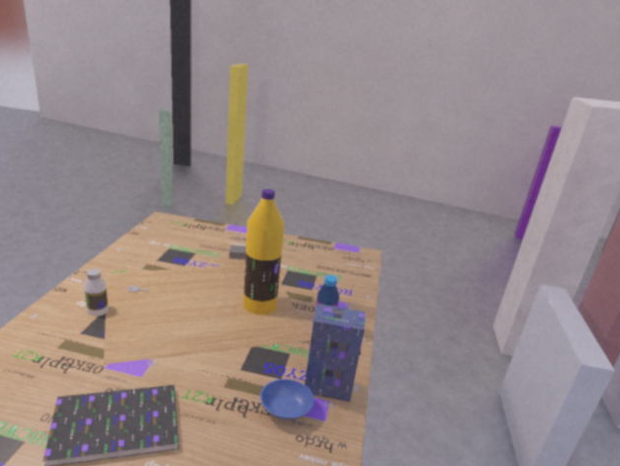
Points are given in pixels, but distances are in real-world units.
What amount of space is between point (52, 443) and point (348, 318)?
0.551 metres

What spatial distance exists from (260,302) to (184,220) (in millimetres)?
630

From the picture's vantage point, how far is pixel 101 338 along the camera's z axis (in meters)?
1.018

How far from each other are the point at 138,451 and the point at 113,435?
54mm

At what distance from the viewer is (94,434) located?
76.7cm

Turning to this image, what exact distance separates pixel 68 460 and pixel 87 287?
1.423 ft

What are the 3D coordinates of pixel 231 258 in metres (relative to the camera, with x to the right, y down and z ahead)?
(-0.238, 0.079, 1.430)

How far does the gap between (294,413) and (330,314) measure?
0.657 ft

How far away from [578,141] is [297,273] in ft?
4.193

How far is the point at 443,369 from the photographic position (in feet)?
7.114

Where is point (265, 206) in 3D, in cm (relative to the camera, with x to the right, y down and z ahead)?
(-10.3, -6.0, 108.6)

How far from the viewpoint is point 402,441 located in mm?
1750

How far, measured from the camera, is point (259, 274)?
1.129 m

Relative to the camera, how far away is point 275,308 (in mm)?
1199

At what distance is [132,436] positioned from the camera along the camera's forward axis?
2.539 feet

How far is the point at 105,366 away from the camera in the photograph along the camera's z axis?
94.0 cm

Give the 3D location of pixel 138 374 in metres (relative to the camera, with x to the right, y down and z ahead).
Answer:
(-0.348, 0.288, 0.932)

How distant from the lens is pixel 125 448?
0.750m
